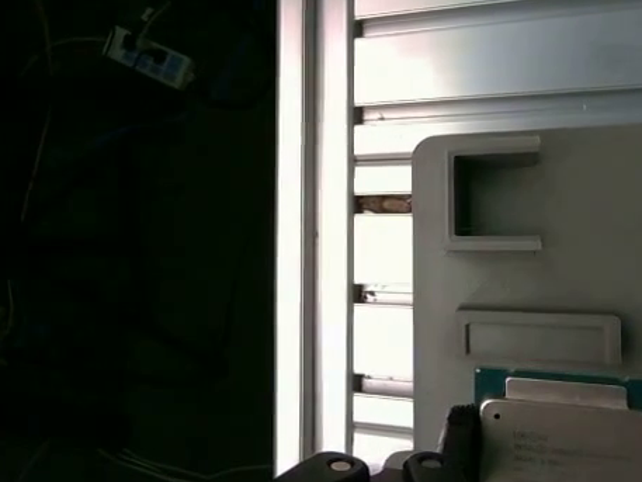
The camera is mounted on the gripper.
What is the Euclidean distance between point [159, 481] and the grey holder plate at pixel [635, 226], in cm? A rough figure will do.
About 114cm, straight-line.
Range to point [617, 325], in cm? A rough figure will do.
Approximately 19cm.
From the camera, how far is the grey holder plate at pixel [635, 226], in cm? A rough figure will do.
Depth: 19cm.
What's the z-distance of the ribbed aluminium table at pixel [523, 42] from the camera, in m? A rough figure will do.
I'd say 0.21m.
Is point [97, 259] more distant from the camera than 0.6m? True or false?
true
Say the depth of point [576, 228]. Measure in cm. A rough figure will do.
That's 20cm.
